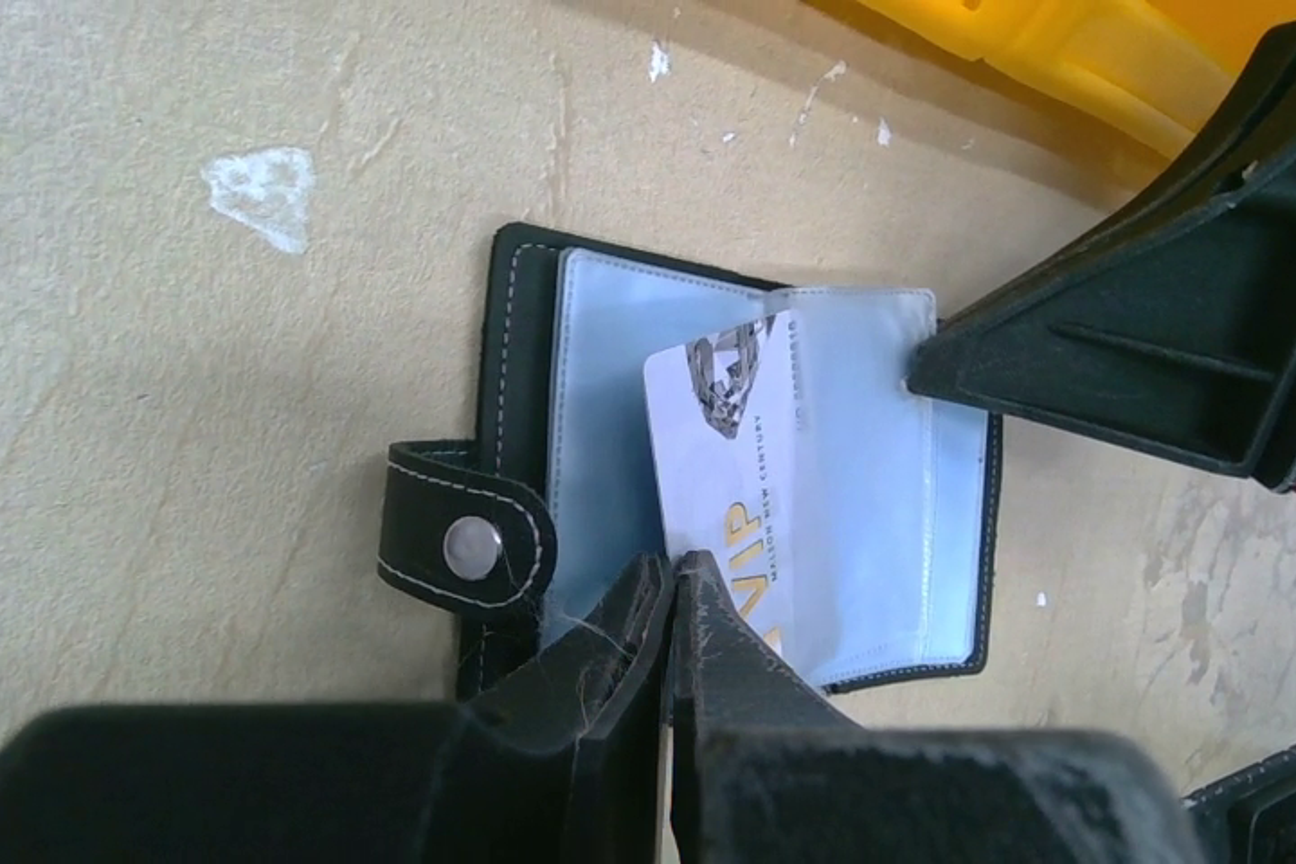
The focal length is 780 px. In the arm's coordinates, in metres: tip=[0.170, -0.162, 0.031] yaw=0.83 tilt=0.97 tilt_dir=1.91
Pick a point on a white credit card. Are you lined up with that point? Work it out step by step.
White credit card: pixel (724, 395)
Going straight down, the gripper lands at: (615, 552)
Gap right in the picture ≈ 0.013 m
Gap up in the picture ≈ 0.033 m
Picture right, in the arm's axes = (cos(yaw), sin(yaw)) = (cos(0.83), sin(0.83)) = (0.675, 0.738)
Picture up, in the arm's axes = (-sin(yaw), cos(yaw)) = (-0.738, 0.675)
Move = gap right · picture right + gap up · picture up = 0.013 · (0.675, 0.738) + 0.033 · (-0.738, 0.675) = (-0.016, 0.032) m
Target = tip + move = (0.170, -0.162) + (-0.016, 0.032) = (0.154, -0.130) m
Distance to move = √((-0.016)² + 0.032²) = 0.036 m
Lined up (within 0.02 m)? 0.036 ≥ 0.02, so no
